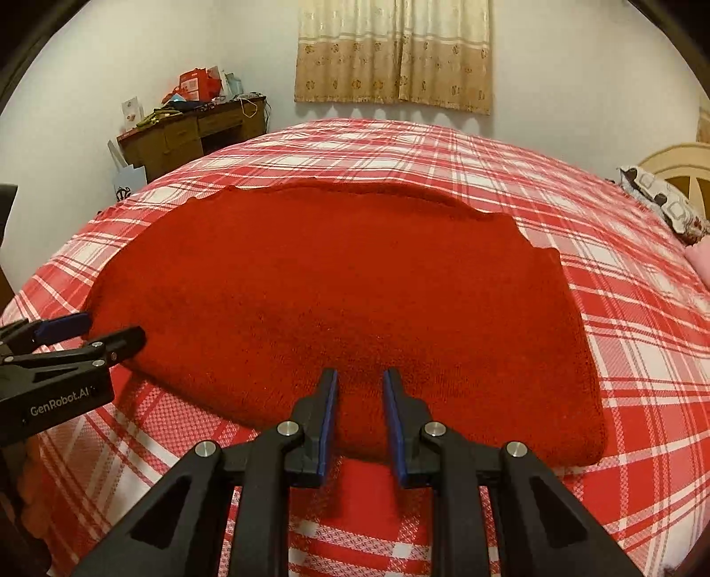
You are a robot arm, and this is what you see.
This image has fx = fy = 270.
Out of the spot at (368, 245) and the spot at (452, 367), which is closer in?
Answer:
The spot at (452, 367).
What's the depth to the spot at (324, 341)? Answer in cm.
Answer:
13.2 centimeters.
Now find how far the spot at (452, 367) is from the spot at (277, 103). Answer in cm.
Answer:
249.2 centimeters.
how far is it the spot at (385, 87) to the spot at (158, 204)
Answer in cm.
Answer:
185.0 centimeters.
